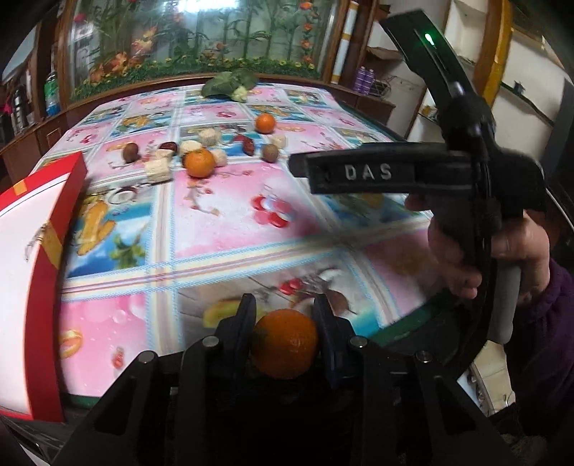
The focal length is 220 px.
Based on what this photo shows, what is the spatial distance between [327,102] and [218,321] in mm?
689

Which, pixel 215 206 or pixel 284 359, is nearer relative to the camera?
pixel 284 359

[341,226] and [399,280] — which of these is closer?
[399,280]

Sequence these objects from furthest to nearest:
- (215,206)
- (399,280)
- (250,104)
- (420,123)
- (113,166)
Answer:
(420,123)
(250,104)
(113,166)
(215,206)
(399,280)

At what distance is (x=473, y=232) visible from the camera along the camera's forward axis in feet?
0.263

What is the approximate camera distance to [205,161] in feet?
0.655

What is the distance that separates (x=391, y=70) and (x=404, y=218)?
74.06 inches

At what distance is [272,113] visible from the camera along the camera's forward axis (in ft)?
1.325

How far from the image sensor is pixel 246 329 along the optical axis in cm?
9.1

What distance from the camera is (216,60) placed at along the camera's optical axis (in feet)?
3.134

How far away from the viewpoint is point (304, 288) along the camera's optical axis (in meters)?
0.144

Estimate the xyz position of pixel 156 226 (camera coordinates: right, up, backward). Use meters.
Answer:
(-0.104, 0.013, -0.158)

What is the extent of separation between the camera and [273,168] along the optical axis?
245 millimetres

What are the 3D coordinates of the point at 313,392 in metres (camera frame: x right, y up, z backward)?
(0.015, -0.080, -0.097)

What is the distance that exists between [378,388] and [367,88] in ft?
5.729

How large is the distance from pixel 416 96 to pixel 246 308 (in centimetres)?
183.5

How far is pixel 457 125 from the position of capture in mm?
66
